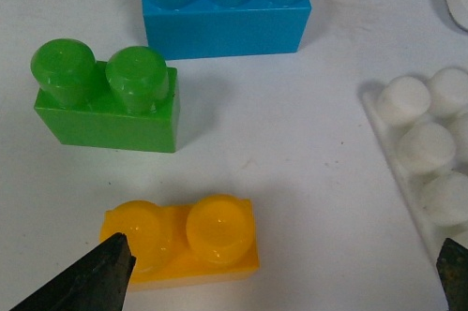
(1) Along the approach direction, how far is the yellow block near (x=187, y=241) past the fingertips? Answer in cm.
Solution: Roughly 4.0 centimetres.
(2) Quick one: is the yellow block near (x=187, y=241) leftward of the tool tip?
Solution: Yes.
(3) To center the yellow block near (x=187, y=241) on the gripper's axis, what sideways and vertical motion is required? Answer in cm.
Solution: 3.4 centimetres to the left, 3.1 centimetres down.
